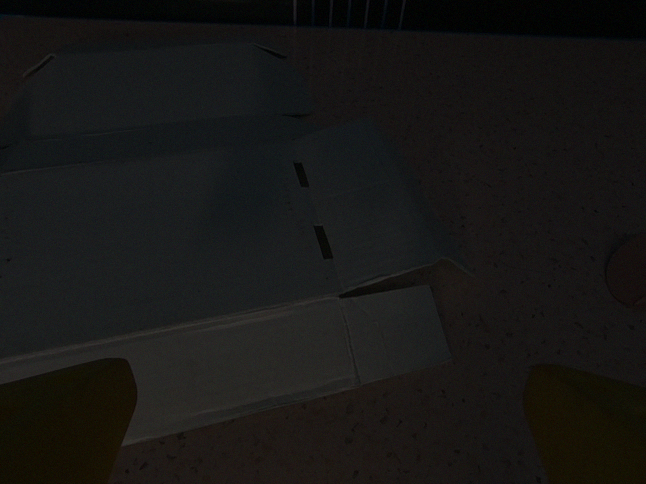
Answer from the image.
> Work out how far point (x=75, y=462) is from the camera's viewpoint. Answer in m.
0.074
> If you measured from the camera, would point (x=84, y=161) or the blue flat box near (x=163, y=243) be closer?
blue flat box near (x=163, y=243)
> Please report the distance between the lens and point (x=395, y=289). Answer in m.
0.184
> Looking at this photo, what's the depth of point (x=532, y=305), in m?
0.189
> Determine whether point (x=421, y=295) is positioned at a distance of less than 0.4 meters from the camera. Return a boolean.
true
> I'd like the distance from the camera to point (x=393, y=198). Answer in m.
0.187
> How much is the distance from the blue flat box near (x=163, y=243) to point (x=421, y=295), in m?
0.116
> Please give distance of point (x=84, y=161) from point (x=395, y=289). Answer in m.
0.173
